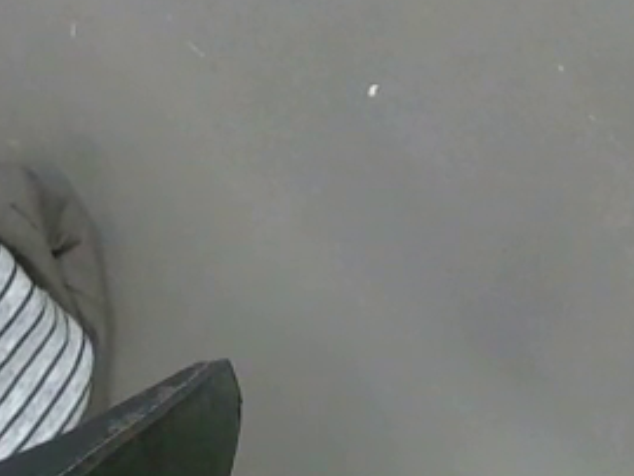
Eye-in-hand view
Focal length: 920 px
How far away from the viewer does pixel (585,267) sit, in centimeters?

Somewhere near 27.7 cm.

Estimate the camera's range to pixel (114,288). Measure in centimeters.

30.7 cm, roughly.

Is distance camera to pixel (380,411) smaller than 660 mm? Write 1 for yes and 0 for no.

1

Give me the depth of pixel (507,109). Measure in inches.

11.3 in, roughly.

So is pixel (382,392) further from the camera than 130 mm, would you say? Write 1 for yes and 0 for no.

1

